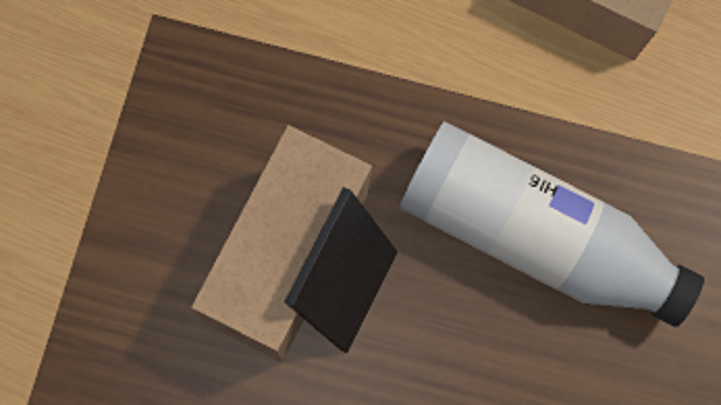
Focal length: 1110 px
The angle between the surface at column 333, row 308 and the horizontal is 69°.
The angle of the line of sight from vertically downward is 14°.
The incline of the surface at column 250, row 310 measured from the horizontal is 0°.
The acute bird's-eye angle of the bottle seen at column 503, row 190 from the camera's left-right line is 28°.
